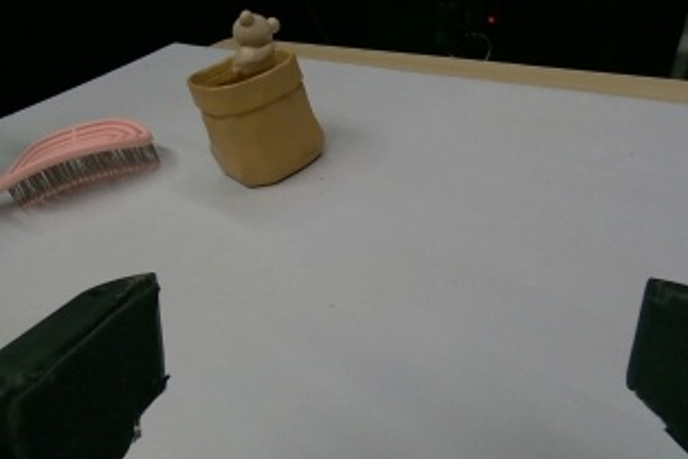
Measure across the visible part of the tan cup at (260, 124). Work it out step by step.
Actual size: about 7.4 cm
Edge pixels: (244, 78), (280, 179)
Size in the image = sqrt((280 - 244)^2 + (179 - 78)^2) = 107 px
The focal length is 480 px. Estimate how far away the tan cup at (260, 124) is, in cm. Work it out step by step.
Distance from the camera = focal length * actual size / size in the image = 480 * 7.4 / 107 = 33.2 cm
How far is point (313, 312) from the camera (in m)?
0.246
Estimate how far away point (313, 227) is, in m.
0.303
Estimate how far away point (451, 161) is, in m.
0.335
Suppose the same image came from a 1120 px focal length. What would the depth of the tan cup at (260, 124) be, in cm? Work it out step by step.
Distance from the camera = focal length * actual size / size in the image = 1120 * 7.4 / 107 = 77.5 cm
